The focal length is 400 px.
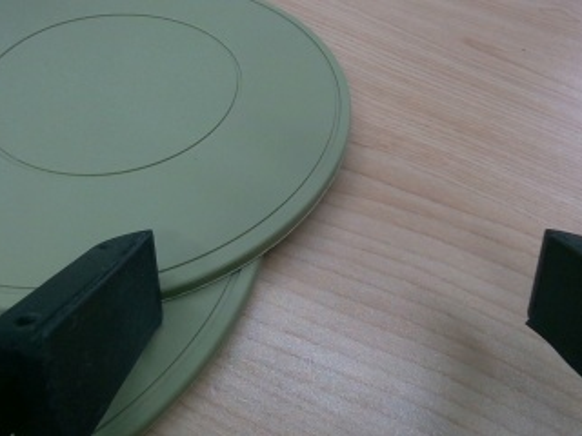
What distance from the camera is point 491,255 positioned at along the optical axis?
4.93 inches

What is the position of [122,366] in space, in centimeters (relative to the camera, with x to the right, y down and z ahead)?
(-3.0, 2.7, 7.2)

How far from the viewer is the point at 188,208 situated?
0.100 metres

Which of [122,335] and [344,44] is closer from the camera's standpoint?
[122,335]

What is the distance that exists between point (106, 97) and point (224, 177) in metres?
0.047

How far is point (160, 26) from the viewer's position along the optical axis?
15.2 centimetres

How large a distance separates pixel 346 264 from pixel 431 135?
0.068 meters

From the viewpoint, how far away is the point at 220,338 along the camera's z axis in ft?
0.306

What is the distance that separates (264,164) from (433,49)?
4.49 inches

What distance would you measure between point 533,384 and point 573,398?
0.011 m

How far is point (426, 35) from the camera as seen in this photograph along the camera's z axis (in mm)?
189

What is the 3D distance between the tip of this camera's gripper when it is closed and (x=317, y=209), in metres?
0.023

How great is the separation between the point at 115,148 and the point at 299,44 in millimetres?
82

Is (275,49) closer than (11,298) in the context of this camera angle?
No

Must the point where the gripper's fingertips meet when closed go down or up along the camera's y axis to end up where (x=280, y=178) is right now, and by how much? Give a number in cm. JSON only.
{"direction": "up", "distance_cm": 1.8}

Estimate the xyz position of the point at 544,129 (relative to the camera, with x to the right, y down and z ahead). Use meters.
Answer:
(0.105, -0.036, 0.157)

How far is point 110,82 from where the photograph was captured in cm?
12.7

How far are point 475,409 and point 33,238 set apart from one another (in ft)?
0.385

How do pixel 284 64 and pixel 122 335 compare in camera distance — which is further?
pixel 284 64

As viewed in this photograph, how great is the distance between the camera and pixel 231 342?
0.355 ft

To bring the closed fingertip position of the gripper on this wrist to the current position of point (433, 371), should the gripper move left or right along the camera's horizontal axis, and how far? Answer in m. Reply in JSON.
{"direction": "right", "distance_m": 0.025}

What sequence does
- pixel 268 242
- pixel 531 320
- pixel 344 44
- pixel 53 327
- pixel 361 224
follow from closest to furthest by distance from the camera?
pixel 53 327
pixel 531 320
pixel 268 242
pixel 361 224
pixel 344 44

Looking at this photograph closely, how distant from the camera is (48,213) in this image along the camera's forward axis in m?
0.097

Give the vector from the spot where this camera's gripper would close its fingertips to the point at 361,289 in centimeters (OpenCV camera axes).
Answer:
(0.7, 1.5, 0.6)

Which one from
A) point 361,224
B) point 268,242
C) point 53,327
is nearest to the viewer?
point 53,327

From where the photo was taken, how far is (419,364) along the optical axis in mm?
107

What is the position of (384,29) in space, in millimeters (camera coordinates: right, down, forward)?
(46, -92, 190)
